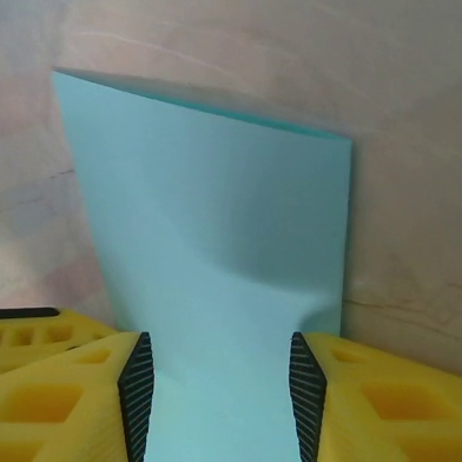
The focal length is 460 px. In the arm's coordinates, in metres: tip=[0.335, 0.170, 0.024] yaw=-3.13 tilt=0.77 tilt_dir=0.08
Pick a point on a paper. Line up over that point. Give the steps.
Paper: at (217, 209)
Going straight down, the gripper lands at: (268, 314)
Gap right in the image ≈ -0.015 m
Gap up in the image ≈ 0.021 m
Image right, in the arm's axes = (cos(yaw), sin(yaw)) = (cos(-3.13), sin(-3.13)) = (-1.000, -0.012)
Image up, in the arm's axes = (-sin(yaw), cos(yaw)) = (0.012, -1.000)
Move = gap right × image right + gap up × image up = -0.015 × (-1.000, -0.012) + 0.021 × (0.012, -1.000) = (0.015, -0.021) m
Goal = tip + move = (0.335, 0.170) + (0.015, -0.021) = (0.350, 0.149) m
Distance to move = √(0.015² + (-0.021)²) = 0.026 m
Lined up to begin with (within 0.02 m)? 0.026 ≥ 0.02, so no
